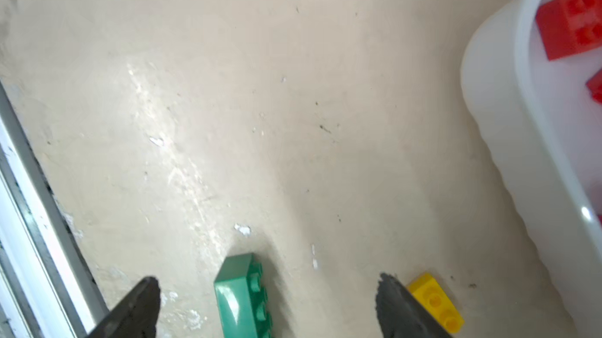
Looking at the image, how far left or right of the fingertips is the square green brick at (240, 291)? 1.5 centimeters left to line up with the square green brick at (240, 291).
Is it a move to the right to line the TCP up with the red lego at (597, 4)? Yes.
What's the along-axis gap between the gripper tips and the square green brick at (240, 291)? Roughly 4.9 centimeters ahead of the tips.
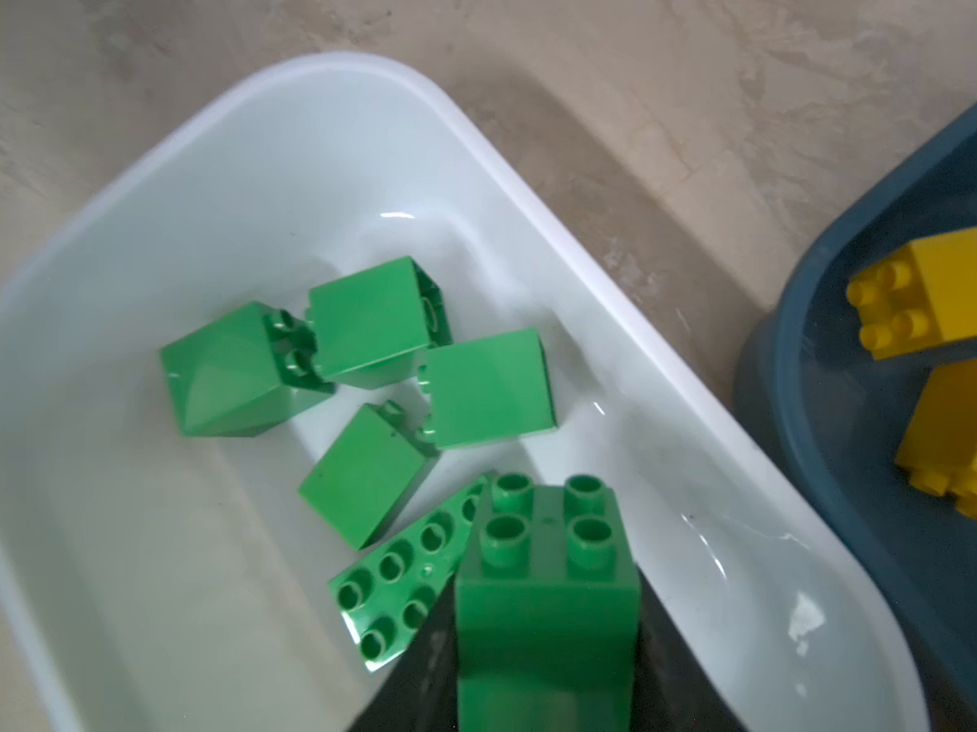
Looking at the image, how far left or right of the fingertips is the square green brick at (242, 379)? 10.5 centimeters left to line up with the square green brick at (242, 379).
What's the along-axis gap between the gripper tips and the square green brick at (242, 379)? Roughly 6.5 centimeters ahead of the tips.
